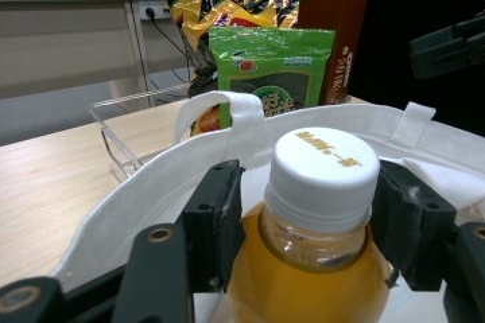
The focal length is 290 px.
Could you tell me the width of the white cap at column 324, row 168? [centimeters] That'd be about 2.5 cm.
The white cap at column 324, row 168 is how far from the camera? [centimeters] 6.7 cm, roughly.
